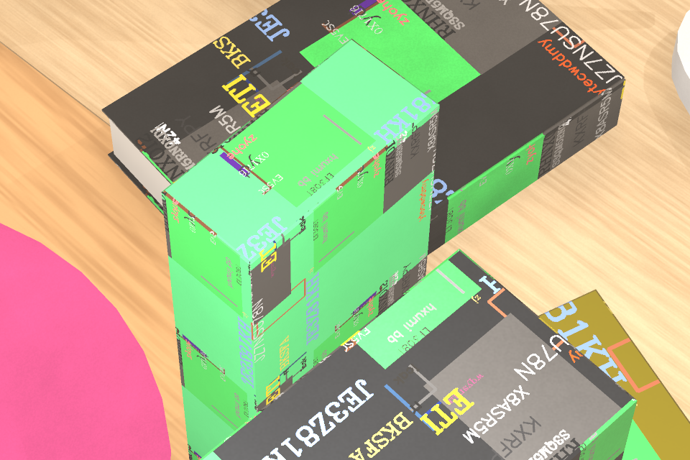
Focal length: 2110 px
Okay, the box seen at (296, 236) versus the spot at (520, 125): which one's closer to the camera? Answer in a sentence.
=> Out of the box seen at (296, 236) and the spot at (520, 125), closest to the camera is the box seen at (296, 236).
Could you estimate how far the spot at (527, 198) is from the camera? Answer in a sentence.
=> The z-distance from the camera to the spot at (527, 198) is 0.857 meters.
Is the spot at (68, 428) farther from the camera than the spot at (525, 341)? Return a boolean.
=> true
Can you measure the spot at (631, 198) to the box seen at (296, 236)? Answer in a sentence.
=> Between the spot at (631, 198) and the box seen at (296, 236), the distance is 0.259 meters.
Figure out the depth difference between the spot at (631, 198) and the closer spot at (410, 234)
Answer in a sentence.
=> The depth of the spot at (631, 198) exceeds that of the spot at (410, 234) by 0.154 meters.
